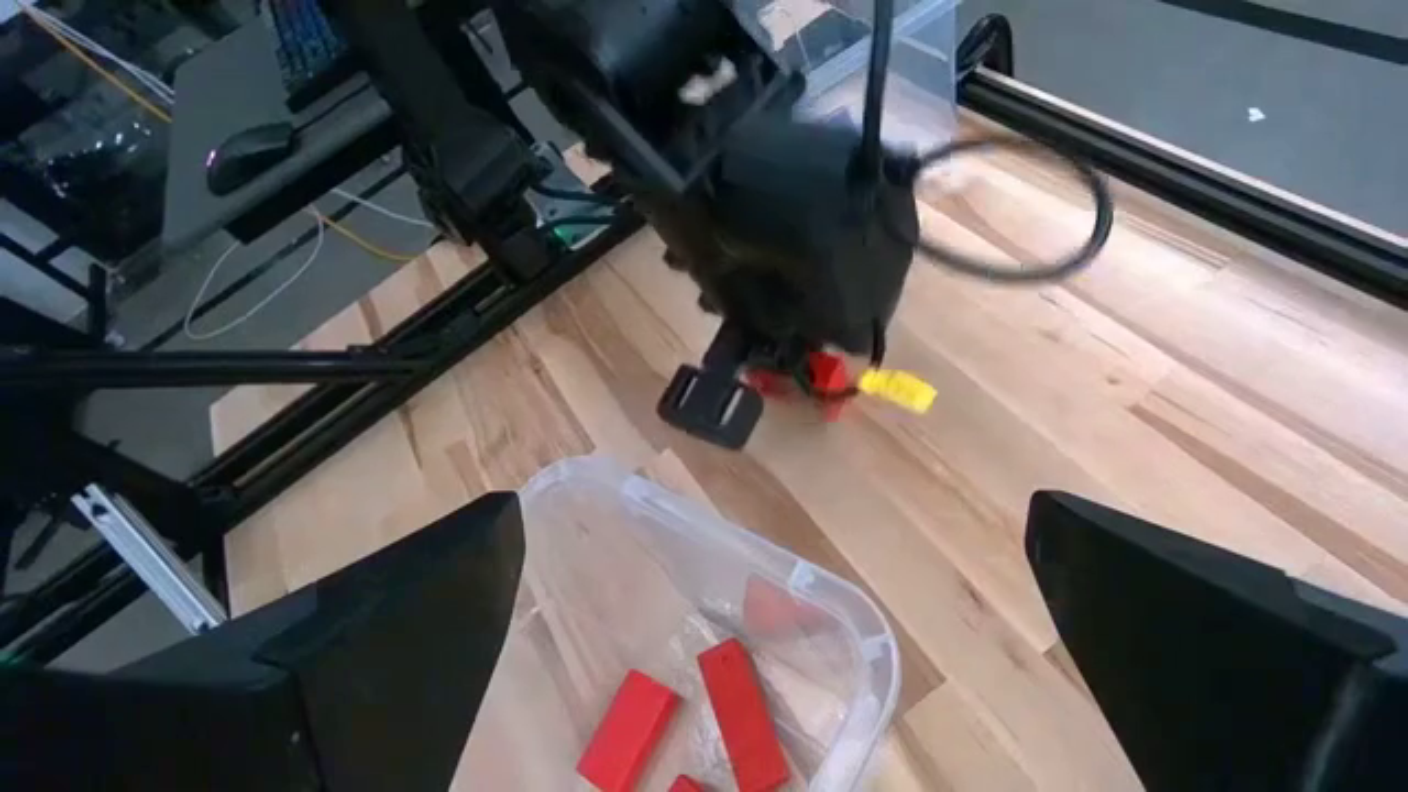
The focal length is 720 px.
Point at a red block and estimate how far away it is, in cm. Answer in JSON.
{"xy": [612, 760], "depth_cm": 38.2}
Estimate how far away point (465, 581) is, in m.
0.087
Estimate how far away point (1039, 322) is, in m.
0.458
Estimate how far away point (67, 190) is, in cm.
269.5
